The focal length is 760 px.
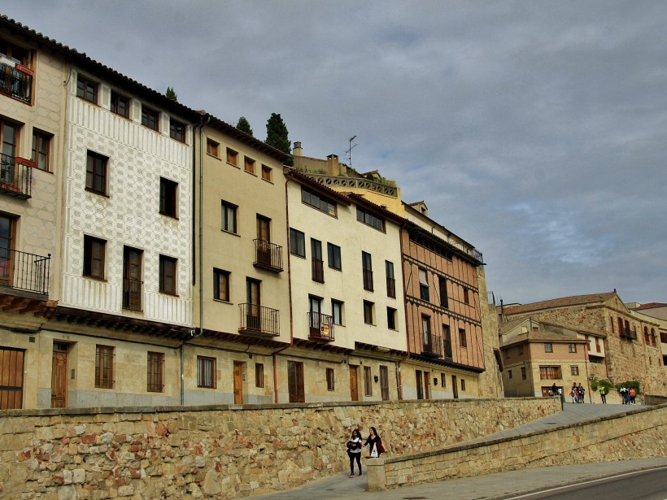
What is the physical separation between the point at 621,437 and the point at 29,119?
113 ft

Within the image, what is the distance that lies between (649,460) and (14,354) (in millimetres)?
28129

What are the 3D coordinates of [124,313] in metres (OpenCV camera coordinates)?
(-6.92, 2.11, 25.01)

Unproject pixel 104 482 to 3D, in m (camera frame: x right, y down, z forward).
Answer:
(-5.38, 5.47, 17.71)

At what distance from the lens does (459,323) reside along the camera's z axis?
1970 inches

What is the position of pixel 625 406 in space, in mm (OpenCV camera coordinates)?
(20183, 10846, 53417)

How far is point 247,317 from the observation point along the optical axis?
3041 cm

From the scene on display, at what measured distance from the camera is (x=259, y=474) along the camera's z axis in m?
22.7

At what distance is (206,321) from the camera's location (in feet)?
92.8

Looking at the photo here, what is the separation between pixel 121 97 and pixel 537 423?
30.2m

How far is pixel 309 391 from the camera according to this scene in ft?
112

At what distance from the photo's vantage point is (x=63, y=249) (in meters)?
23.3

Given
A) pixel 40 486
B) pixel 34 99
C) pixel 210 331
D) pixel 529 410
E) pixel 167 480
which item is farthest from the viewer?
pixel 529 410

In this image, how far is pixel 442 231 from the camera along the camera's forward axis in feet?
173

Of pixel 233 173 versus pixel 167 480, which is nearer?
pixel 167 480

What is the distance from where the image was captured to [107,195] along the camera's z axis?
25391 mm

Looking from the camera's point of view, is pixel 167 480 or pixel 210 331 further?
pixel 210 331

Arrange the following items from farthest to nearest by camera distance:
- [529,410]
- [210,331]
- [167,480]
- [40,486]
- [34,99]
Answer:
[529,410], [210,331], [34,99], [167,480], [40,486]

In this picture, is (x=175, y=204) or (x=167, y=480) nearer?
(x=167, y=480)

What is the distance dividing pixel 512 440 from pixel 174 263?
48.2 feet

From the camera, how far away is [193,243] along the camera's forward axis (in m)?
28.7

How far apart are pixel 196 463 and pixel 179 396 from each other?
6.58m

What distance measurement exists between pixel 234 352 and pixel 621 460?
2152 cm
